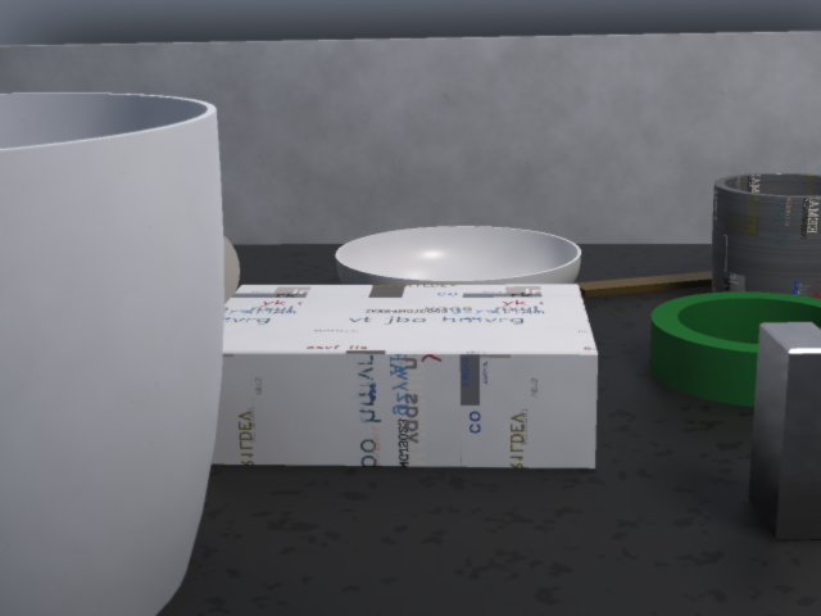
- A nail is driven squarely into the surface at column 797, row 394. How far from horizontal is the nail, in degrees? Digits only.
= 0
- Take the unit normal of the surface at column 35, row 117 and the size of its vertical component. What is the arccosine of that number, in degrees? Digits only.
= 90
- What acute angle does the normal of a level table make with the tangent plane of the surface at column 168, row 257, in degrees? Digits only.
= 1
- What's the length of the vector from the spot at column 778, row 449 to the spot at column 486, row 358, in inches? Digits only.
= 4.2
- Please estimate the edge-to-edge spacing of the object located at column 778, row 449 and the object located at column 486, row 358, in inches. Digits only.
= 2.2
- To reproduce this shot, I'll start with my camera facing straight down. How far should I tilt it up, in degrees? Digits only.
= 74
